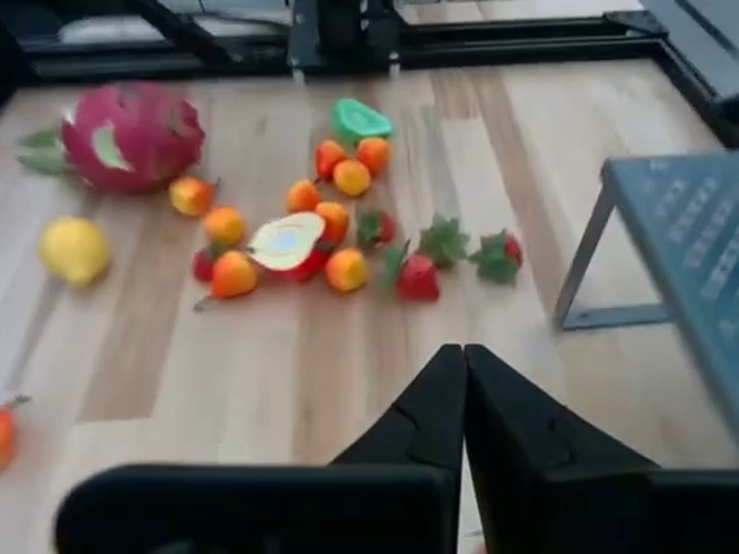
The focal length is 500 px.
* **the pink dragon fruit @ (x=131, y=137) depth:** 37.9 cm
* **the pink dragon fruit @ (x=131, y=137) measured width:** 8.3 cm
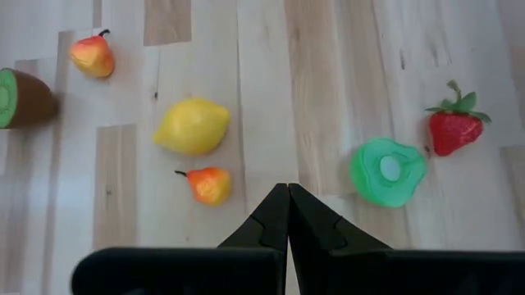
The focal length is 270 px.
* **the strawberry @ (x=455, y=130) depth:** 18.4 cm
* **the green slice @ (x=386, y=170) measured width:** 5.2 cm
